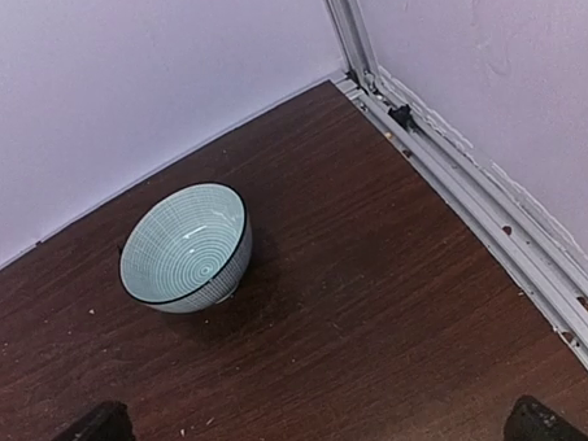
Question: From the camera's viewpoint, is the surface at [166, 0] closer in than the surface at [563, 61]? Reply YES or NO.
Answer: NO

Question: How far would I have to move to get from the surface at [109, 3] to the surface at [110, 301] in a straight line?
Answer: ~30.5 centimeters

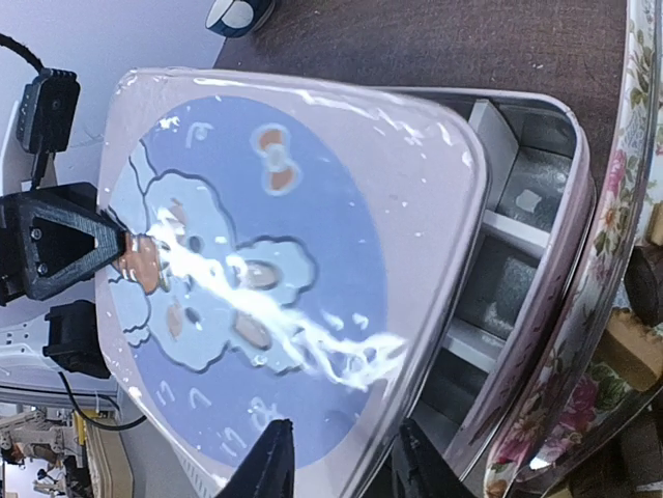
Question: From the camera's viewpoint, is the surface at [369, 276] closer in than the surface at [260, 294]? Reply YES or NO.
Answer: YES

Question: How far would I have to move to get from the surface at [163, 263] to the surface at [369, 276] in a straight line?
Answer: ~10.3 centimeters

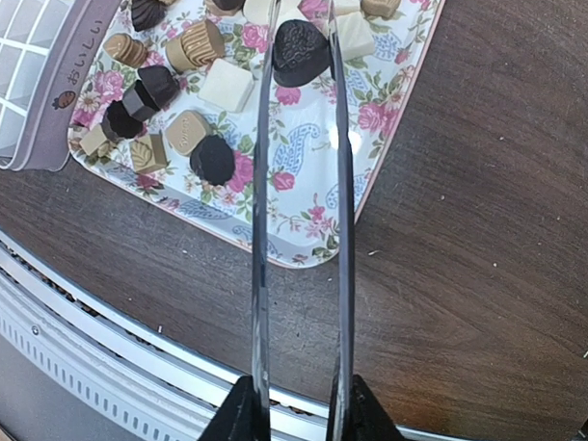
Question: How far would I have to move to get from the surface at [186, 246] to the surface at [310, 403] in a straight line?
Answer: ~14.8 centimeters

